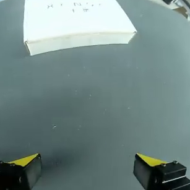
**Question:** Could you tell me how far apart the box @ [76, 20] and point [132, 32] really are?
**Answer:** ~11.1 centimetres

**Question:** Please tell me the depth of the box @ [76, 20] as seen from the camera.
**Answer:** Maybe 21.1 centimetres.

**Question:** Depth reading at point [124, 137]?
**Answer:** 20.8 centimetres.

**Question:** Guess how far point [61, 44] is from the lens.
**Answer:** The camera is 21.2 centimetres from point [61, 44].

